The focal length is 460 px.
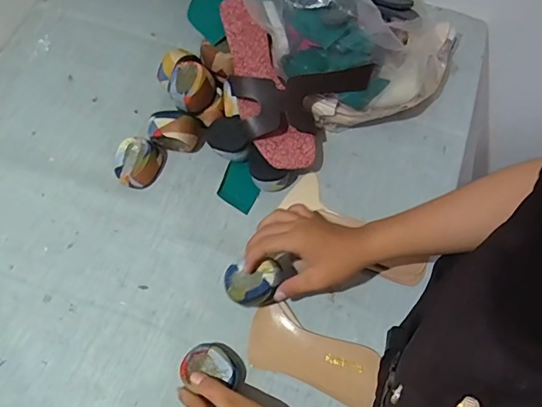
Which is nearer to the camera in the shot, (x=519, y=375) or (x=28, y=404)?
(x=519, y=375)

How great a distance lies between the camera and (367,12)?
50.3 cm

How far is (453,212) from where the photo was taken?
1.394 feet

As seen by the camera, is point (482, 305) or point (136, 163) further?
point (136, 163)

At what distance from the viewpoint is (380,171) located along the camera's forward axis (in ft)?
1.983

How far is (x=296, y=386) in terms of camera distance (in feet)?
1.664

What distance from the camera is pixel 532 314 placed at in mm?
217

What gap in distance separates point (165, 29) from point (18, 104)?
22.8 cm

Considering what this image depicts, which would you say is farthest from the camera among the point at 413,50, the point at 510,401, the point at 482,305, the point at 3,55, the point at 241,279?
the point at 3,55

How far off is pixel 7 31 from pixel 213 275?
0.508 meters

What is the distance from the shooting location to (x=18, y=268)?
0.587m

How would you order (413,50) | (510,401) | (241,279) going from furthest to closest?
(413,50) → (241,279) → (510,401)

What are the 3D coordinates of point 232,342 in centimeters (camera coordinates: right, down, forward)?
(-4.2, 15.9, 53.3)

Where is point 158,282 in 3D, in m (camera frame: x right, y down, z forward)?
(-0.131, 0.094, 0.567)

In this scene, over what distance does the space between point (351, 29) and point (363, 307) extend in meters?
0.318

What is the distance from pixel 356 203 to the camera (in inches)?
23.38

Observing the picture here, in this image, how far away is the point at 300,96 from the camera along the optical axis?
56.2 cm

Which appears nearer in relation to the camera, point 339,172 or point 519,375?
point 519,375

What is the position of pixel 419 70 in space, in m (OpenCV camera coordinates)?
(0.195, -0.173, 0.581)

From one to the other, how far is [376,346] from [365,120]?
28.9 centimetres

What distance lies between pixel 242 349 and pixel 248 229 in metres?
0.143

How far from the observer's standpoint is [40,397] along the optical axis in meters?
0.527

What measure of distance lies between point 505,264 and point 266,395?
13.57 inches
